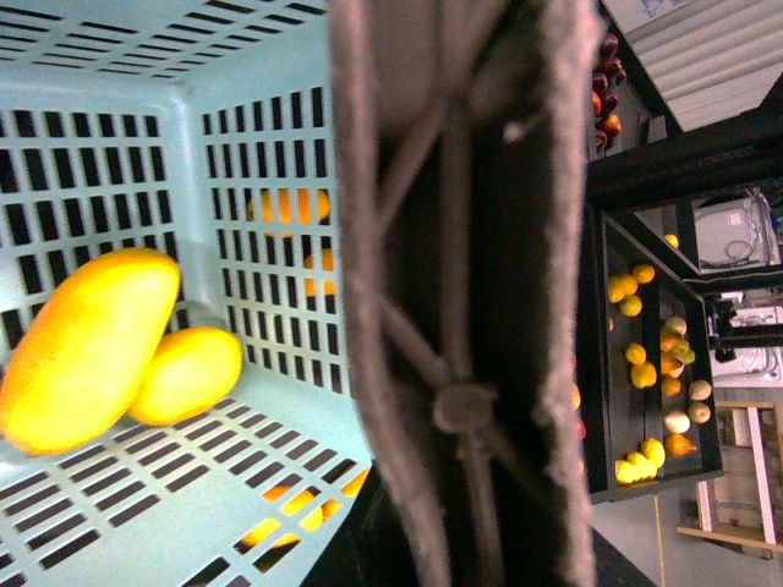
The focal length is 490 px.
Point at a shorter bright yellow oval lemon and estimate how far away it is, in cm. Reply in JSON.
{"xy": [190, 373], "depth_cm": 28.2}
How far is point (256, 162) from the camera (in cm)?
28.4
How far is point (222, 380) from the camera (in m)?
0.299
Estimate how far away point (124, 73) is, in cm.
26.2
